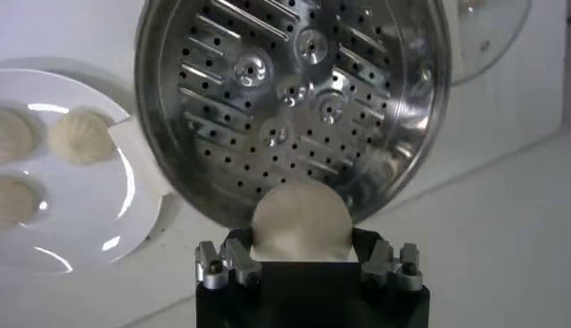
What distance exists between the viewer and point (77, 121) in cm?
41.9

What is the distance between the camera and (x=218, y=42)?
0.301 meters

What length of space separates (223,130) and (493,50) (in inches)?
20.41

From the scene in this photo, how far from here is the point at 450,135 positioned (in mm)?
574

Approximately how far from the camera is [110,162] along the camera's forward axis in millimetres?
450

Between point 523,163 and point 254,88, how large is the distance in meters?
0.570

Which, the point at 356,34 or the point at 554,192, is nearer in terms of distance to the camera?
the point at 356,34

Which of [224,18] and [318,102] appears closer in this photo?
[224,18]

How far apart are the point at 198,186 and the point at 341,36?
0.745 ft

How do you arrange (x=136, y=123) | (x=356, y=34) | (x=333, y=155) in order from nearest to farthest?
(x=136, y=123) → (x=356, y=34) → (x=333, y=155)

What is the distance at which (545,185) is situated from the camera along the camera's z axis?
521mm

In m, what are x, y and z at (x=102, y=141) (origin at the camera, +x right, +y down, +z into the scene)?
(-0.279, -0.036, 0.434)

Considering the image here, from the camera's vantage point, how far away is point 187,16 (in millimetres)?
286

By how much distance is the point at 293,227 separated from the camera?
0.218m

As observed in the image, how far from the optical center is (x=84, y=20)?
1.279 ft

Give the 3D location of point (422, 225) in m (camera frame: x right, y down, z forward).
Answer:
(0.245, 0.110, 0.533)

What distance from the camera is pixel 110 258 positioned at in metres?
0.497

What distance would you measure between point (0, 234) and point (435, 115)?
641mm

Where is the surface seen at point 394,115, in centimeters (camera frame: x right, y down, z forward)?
(13.2, -6.2, 36.3)

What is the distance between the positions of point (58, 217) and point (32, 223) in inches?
1.48

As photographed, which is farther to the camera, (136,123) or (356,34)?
(356,34)

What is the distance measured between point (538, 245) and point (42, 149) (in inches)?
33.92

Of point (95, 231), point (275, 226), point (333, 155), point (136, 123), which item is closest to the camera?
point (275, 226)
